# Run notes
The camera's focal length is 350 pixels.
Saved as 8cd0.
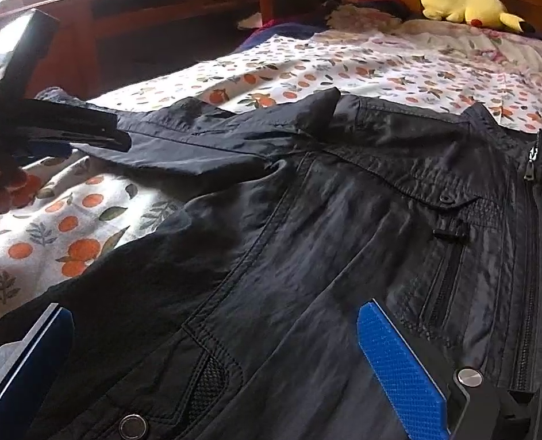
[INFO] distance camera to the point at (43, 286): 0.210 m
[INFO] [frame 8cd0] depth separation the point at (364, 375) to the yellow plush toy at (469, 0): 0.971 m
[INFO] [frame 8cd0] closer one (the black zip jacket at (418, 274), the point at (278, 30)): the black zip jacket at (418, 274)
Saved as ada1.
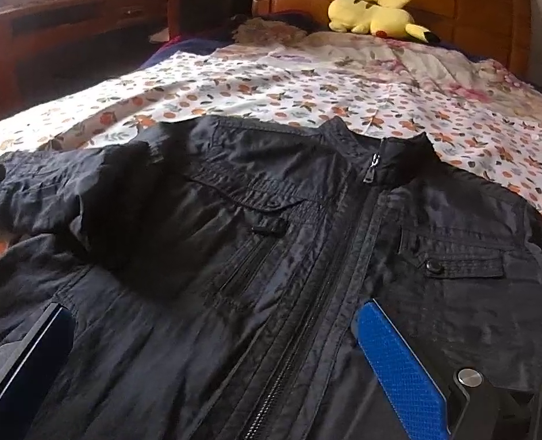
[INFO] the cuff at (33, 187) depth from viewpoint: 0.297 m
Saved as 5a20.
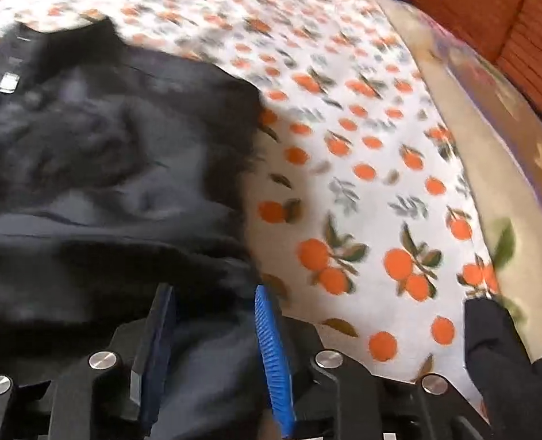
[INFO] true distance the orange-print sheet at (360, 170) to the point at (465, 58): 0.393 m
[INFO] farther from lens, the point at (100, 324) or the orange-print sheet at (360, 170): the orange-print sheet at (360, 170)
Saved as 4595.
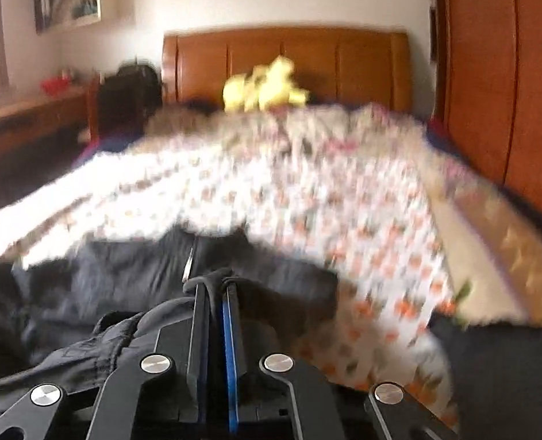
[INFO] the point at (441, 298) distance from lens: 0.517 m
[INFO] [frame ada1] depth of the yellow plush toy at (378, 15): 1.354 m
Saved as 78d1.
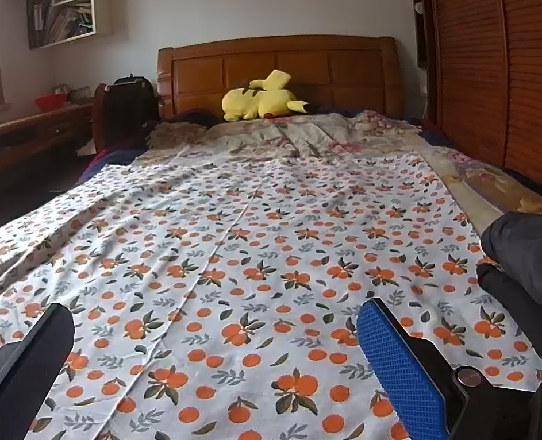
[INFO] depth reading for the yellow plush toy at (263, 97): 1.859 m
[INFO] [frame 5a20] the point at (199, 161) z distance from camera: 0.213 m
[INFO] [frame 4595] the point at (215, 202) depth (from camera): 0.908 m
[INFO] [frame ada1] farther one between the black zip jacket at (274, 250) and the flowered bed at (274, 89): the flowered bed
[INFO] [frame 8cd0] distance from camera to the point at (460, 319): 0.180 m
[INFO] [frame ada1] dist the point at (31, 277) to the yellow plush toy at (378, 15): 1.630 m
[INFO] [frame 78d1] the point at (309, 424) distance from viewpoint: 0.295 m
